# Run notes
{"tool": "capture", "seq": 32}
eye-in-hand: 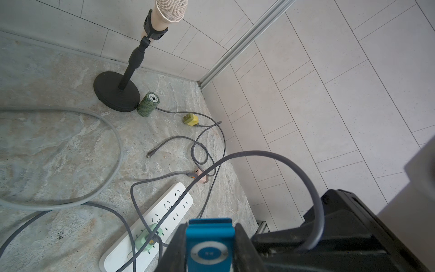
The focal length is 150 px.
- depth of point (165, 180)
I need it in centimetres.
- Around 42.6 cm.
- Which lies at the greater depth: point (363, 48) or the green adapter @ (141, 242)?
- Point (363, 48).
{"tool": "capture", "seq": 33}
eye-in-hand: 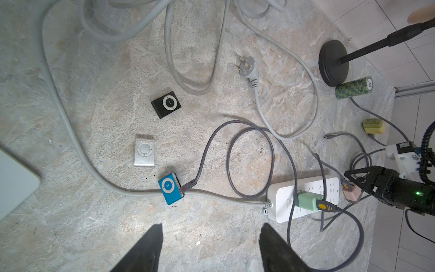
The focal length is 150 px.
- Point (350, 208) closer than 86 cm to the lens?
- Yes.
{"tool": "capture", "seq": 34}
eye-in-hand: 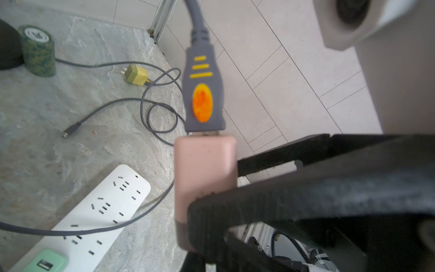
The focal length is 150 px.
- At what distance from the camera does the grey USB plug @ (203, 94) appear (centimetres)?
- Around 7.9 cm.
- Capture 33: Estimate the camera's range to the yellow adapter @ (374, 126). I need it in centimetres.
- Around 46.9 cm.
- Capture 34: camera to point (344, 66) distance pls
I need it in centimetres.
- Around 37.4 cm.
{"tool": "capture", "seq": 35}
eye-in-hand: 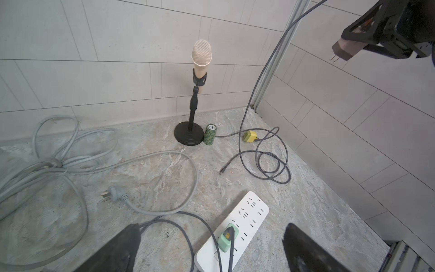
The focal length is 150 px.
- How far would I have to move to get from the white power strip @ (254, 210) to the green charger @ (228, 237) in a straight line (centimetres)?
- Around 13.6 cm.
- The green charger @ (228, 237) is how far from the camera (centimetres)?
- Around 29.4 cm.
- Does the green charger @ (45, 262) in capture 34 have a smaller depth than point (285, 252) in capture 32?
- No.
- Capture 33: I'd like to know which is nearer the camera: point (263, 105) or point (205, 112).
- Point (205, 112).
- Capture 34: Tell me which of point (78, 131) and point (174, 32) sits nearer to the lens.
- Point (78, 131).
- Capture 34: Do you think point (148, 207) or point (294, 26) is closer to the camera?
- Point (148, 207).
